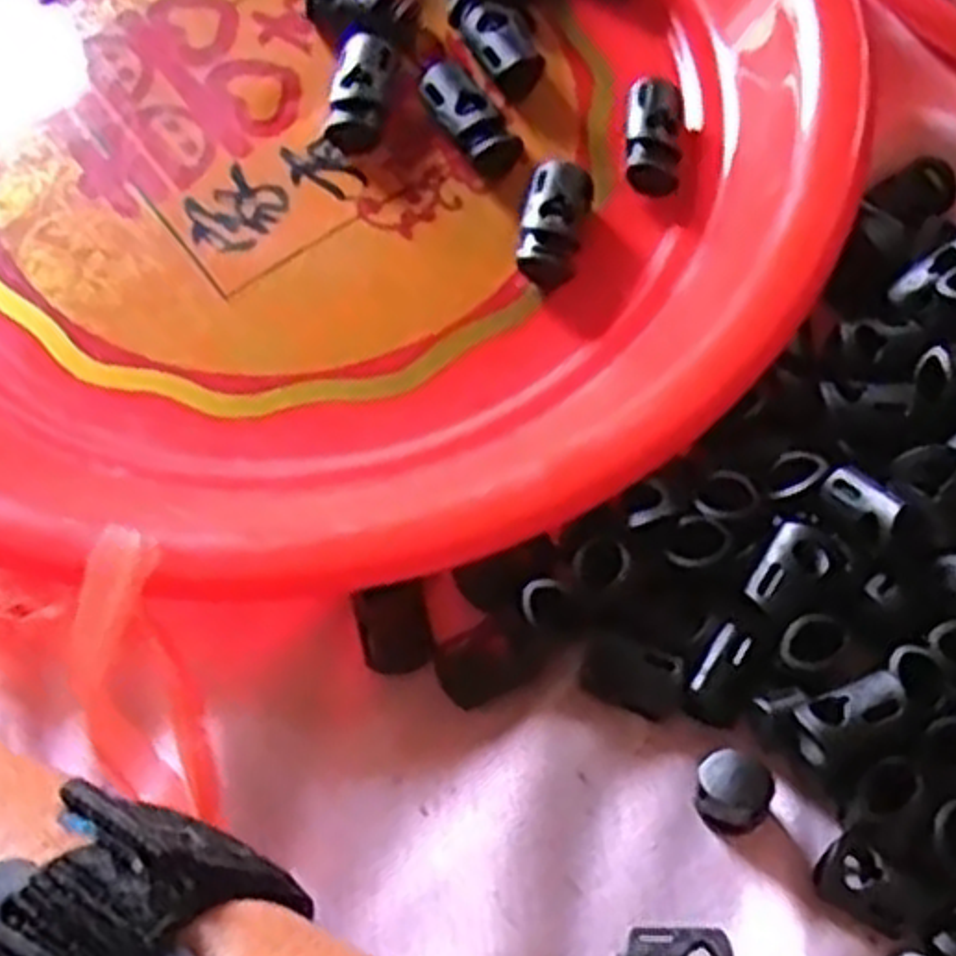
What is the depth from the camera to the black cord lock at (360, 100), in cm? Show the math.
Edge pixels: (374, 33), (349, 156)
Real span across the line of sight ≈ 3.0 cm
Apparent span = √((374 - 349)² + (156 - 33)²) = 126 px
Focal length ≈ 1200 px
Distance from the camera = focal length · real span / apparent span = 1200 · 3.0 / 126 = 28.6 cm
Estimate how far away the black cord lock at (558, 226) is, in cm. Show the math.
Edge pixels: (570, 160), (534, 283)
Real span across the line of sight ≈ 2.9 cm
Apparent span = √((570 - 534)² + (283 - 160)²) = 128 px
Distance from the camera = focal length · real span / apparent span = 1200 · 2.9 / 128 = 27.2 cm
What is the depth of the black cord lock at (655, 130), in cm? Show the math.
Edge pixels: (655, 77), (655, 197)
Real span across the line of sight ≈ 2.8 cm
Apparent span = 197 - 77 = 120 px
Distance from the camera = focal length · real span / apparent span = 1200 · 2.8 / 120 = 28.0 cm
